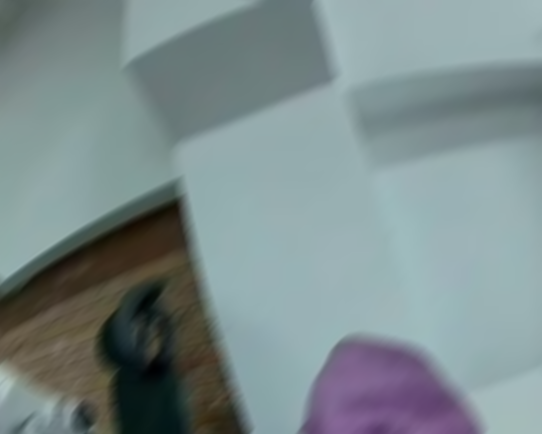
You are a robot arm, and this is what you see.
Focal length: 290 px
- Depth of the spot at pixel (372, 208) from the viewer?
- About 0.56 m from the camera.
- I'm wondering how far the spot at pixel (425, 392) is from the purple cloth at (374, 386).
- It comes to 0.02 m.
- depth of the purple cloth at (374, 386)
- Depth: 0.10 m.
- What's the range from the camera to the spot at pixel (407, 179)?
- Roughly 0.72 m from the viewpoint.
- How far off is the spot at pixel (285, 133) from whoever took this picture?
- Around 0.64 m.
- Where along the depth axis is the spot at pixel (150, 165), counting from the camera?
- 0.80 m, roughly.
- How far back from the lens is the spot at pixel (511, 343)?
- Roughly 0.54 m.
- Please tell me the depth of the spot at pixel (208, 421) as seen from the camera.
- Maybe 0.74 m.
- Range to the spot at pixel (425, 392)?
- Roughly 0.09 m.
